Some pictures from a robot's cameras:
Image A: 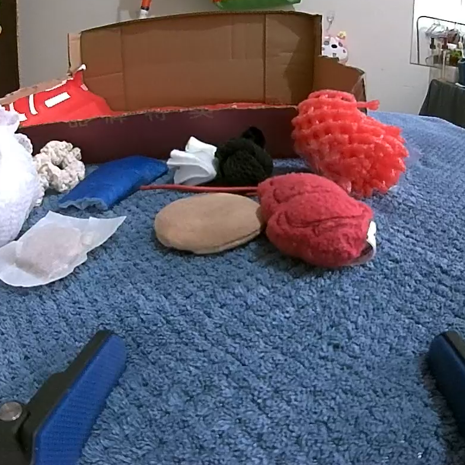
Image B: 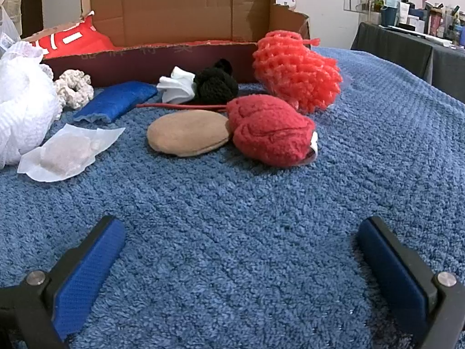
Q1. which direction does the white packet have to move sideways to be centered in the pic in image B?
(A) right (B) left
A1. (A) right

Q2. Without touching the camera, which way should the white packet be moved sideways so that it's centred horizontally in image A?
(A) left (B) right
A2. (B) right

